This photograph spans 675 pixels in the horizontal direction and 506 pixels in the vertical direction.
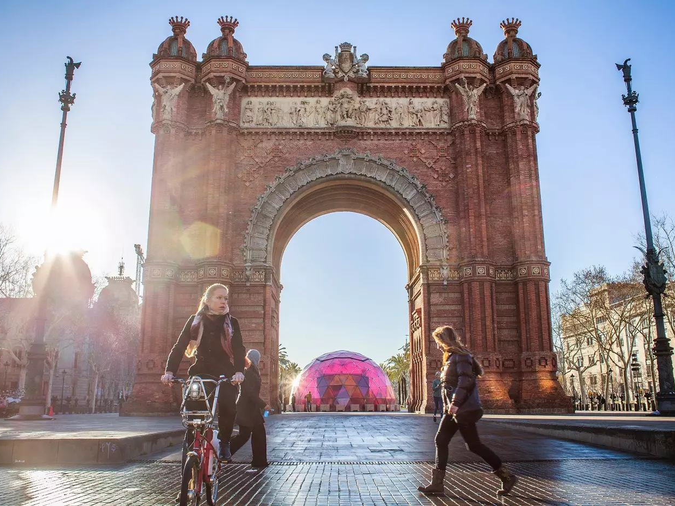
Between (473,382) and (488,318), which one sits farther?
(488,318)

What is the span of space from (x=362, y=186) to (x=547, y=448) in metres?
19.4

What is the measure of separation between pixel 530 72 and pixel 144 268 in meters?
19.6

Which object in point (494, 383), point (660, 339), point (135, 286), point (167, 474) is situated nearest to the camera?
point (167, 474)

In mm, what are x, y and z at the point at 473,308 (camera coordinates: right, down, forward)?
(5789, 2368, 25561)

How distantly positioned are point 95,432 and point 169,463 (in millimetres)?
2937

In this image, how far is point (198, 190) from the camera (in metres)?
27.6

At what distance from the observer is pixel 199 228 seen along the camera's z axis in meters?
27.0

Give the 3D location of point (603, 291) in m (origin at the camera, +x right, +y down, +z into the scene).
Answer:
(17.67, 2.56, 39.95)

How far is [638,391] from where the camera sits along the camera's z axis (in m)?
47.8

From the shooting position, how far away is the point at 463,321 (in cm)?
2599

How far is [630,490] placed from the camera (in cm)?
626

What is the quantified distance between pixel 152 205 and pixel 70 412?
1848 centimetres

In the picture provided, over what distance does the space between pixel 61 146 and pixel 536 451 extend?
18.6 metres

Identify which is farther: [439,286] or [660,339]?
[439,286]

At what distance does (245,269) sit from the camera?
87.7 ft

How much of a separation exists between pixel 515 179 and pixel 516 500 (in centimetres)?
2292

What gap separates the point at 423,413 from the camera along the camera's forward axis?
2583 centimetres

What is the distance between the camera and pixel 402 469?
8026 millimetres

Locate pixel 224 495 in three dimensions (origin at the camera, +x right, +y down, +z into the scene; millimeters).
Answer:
(-1135, 2451, 6122)

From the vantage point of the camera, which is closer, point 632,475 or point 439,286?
point 632,475

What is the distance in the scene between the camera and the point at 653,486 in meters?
6.50

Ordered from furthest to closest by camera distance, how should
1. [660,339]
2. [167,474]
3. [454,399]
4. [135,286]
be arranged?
[135,286] > [660,339] > [167,474] > [454,399]
